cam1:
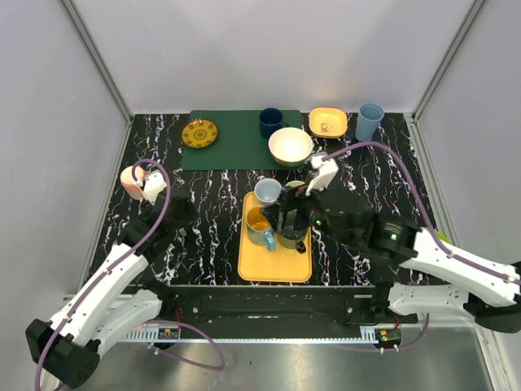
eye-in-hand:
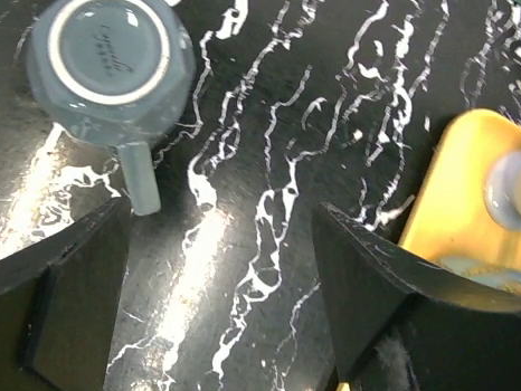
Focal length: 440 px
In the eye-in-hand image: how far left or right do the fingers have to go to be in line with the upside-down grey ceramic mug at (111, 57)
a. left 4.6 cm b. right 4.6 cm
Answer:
a
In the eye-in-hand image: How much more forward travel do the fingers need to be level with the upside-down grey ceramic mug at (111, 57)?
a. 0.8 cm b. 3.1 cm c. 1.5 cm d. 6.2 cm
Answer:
d
